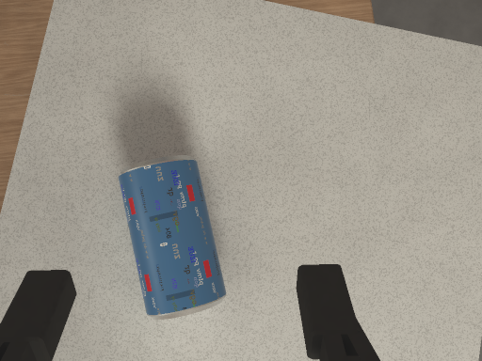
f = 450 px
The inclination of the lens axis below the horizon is 83°.
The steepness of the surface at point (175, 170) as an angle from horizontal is 29°.
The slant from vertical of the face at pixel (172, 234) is 84°.
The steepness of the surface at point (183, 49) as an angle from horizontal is 0°.
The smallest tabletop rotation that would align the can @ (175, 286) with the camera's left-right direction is 77°.
